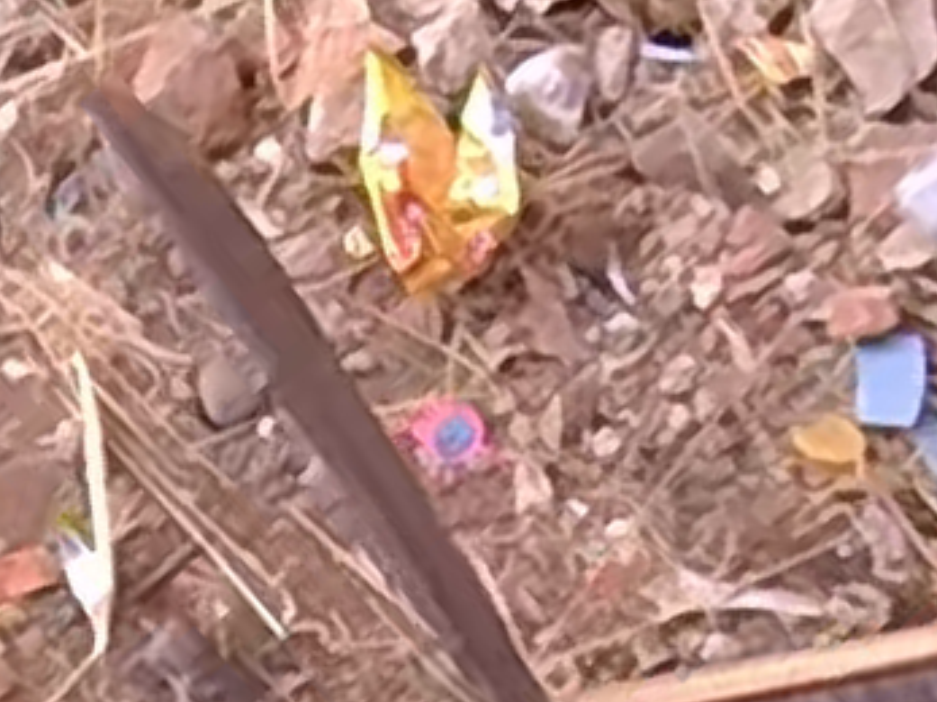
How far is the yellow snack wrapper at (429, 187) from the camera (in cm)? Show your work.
Endpoints: (409, 70), (409, 294)
Physical span ≈ 12.1 cm
Apparent span = 294 - 70 = 224 px
Focal length ≈ 1880 px
Distance from the camera = focal length · physical span / apparent span = 1880 · 12.1 / 224 = 101.6 cm
